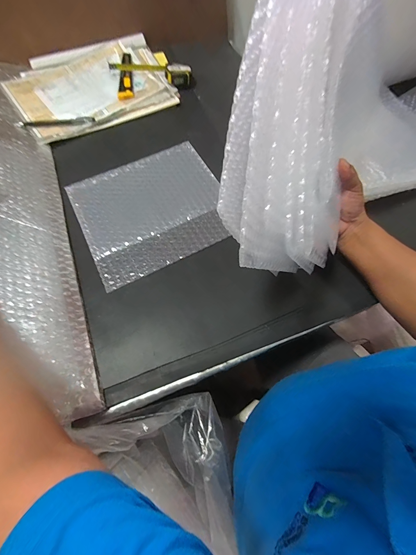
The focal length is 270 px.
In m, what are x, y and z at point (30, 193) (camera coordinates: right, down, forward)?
(-0.308, -0.146, 0.470)

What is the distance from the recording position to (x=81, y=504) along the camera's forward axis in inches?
6.34

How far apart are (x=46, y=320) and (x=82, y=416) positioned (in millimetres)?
133

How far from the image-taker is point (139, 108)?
23.13 inches

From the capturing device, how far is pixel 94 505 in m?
0.16

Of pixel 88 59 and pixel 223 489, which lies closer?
pixel 223 489

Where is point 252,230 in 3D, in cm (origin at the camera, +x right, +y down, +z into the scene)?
(3.3, -3.5, 20.1)

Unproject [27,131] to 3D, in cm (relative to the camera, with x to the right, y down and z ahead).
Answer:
(-35.9, -29.1, 53.9)

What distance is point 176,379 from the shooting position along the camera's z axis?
1.184 feet

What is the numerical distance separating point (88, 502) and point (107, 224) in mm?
384

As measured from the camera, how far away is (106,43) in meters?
0.66

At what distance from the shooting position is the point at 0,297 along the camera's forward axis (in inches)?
14.28

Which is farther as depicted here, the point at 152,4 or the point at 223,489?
the point at 152,4

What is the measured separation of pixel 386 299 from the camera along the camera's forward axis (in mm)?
379

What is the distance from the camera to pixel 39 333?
35.1 centimetres

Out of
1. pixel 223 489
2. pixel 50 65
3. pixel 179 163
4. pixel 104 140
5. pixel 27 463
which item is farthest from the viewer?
pixel 50 65

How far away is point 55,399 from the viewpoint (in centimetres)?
32.1

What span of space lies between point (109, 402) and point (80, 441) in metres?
0.05

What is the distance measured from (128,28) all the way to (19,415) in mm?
866

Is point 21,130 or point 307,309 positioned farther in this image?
point 21,130

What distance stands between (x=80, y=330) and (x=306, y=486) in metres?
0.32

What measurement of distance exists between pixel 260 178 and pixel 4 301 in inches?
14.33

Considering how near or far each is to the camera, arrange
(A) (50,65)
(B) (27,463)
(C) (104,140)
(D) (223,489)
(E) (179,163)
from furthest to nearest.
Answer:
(A) (50,65) → (C) (104,140) → (E) (179,163) → (D) (223,489) → (B) (27,463)
